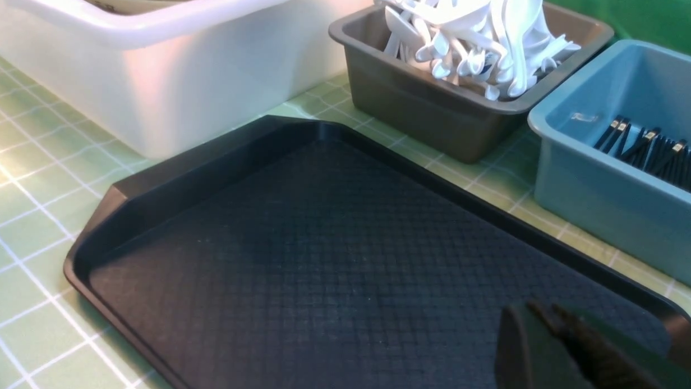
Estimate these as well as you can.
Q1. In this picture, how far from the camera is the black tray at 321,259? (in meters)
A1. Roughly 0.408 meters from the viewpoint.

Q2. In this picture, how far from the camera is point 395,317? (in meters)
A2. Roughly 0.370 meters from the viewpoint.

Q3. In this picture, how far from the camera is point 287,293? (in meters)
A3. Roughly 0.379 meters from the viewpoint.

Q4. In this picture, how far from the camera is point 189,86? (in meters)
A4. Roughly 0.460 meters from the viewpoint.

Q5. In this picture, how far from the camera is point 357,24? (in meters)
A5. Roughly 0.551 meters from the viewpoint.

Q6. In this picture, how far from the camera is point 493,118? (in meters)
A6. Roughly 0.465 meters from the viewpoint.

